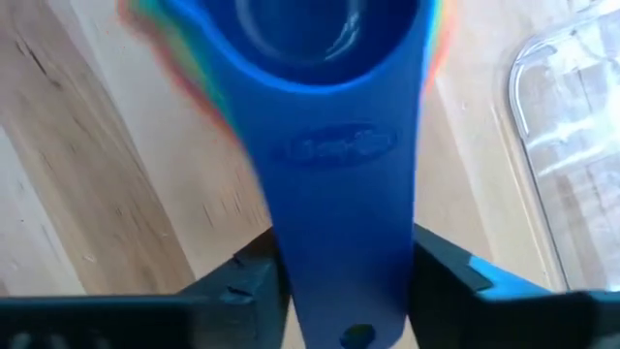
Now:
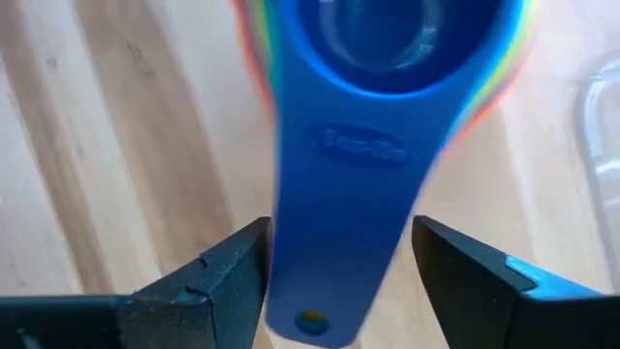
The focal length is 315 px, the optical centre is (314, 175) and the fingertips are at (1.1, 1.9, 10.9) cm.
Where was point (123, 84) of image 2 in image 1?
[22, 99]
